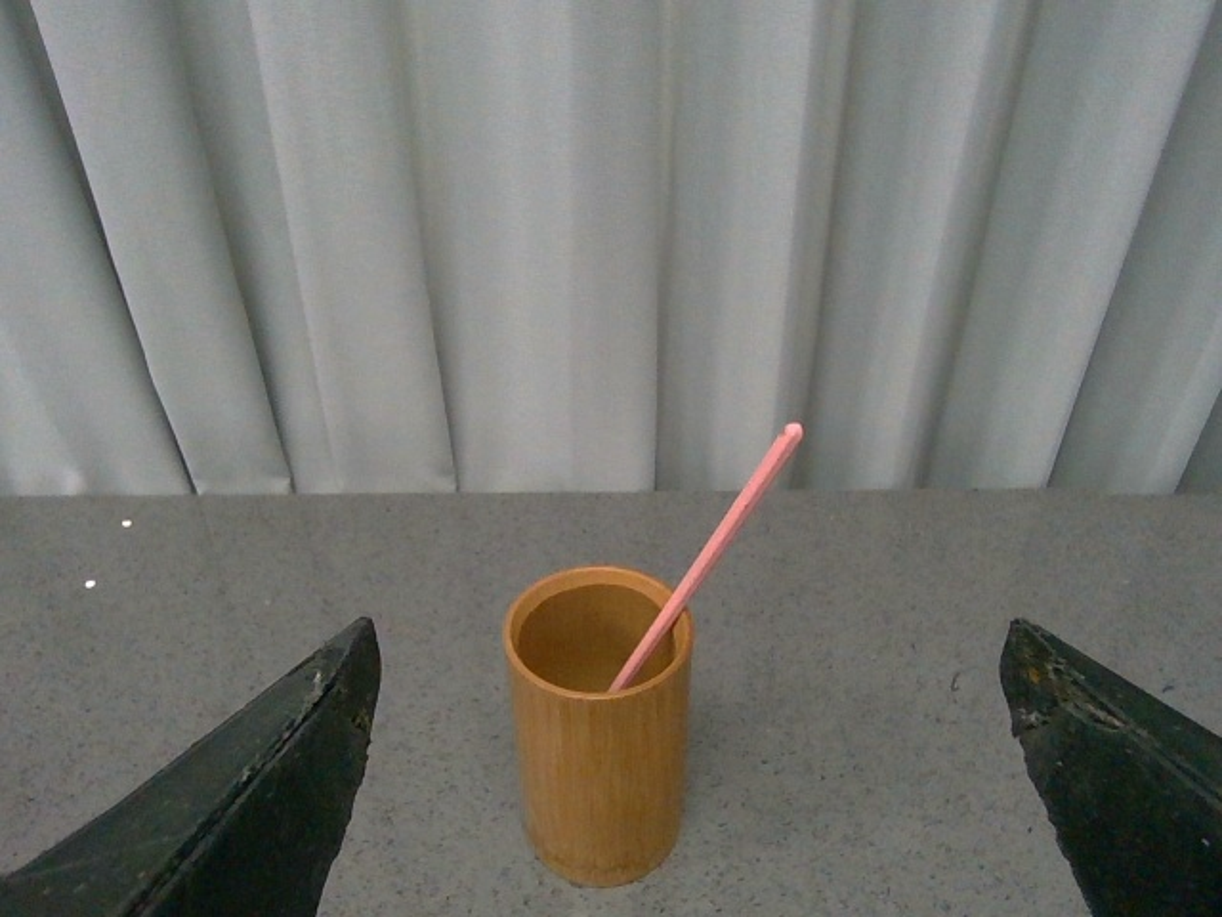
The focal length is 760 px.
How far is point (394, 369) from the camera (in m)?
0.59
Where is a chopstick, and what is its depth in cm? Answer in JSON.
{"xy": [711, 554], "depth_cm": 31.2}
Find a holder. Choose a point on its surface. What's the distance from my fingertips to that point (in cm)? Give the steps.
Where the fingertips would meet: at (671, 638), depth ≈ 10.0 cm
Holder: at (596, 747), depth ≈ 30.5 cm
Forward = object depth - fingertip depth = 30.5 - 10.0 = 20.5 cm
Right of the fingertips ≈ -1.4 cm
Down from the fingertips ≈ 9.0 cm
Total distance = sqrt(forward^2 + right^2 + down^2) = sqrt(20.5^2 + (-1.4)^2 + 9.0^2) = 22.4 cm
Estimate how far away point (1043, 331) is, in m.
0.61
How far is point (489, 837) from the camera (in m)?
0.38
